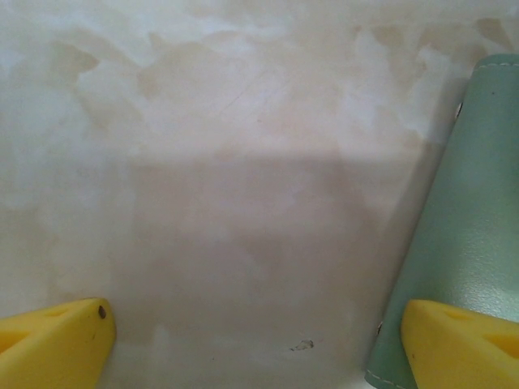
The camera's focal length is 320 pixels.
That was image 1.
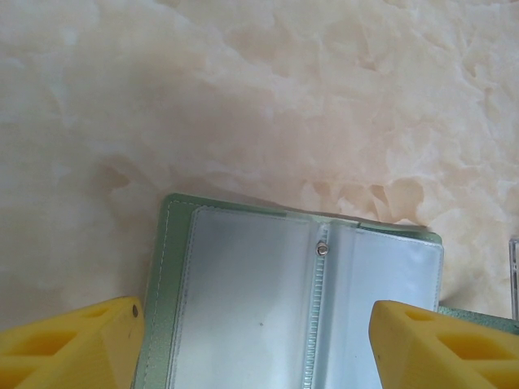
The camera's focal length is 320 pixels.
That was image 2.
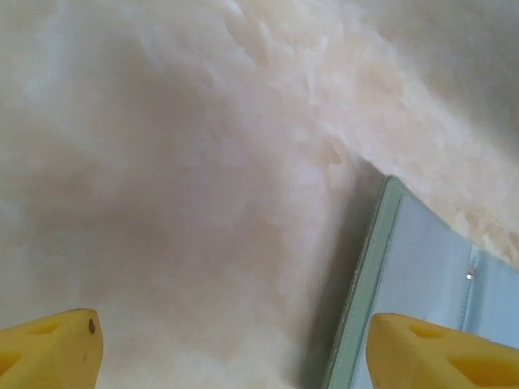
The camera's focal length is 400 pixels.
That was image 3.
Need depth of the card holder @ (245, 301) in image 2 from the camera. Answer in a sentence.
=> The distance from the camera to the card holder @ (245, 301) in image 2 is 13.8 cm.
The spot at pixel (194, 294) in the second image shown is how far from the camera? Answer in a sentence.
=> The spot at pixel (194, 294) in the second image shown appears at a camera distance of 12.9 cm.
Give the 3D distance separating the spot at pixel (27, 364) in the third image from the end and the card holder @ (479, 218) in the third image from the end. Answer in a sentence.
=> The direct distance between the spot at pixel (27, 364) in the third image from the end and the card holder @ (479, 218) in the third image from the end works out to 11.4 cm.
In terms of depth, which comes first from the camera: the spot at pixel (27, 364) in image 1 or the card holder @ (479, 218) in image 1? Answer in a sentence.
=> Between the spot at pixel (27, 364) in image 1 and the card holder @ (479, 218) in image 1, the one closer to the camera is the spot at pixel (27, 364) in image 1.
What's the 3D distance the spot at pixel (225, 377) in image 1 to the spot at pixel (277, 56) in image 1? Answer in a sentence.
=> Measured in 3D, the distance from the spot at pixel (225, 377) in image 1 to the spot at pixel (277, 56) in image 1 is 10.0 cm.
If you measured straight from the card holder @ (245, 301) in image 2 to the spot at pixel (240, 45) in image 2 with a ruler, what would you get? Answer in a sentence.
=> A string stretched from the card holder @ (245, 301) in image 2 to the spot at pixel (240, 45) in image 2 would measure 11.6 cm.
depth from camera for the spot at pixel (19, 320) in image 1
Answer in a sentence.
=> The depth at the spot at pixel (19, 320) in image 1 is 7.4 cm.
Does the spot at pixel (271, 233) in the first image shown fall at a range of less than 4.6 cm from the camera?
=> no
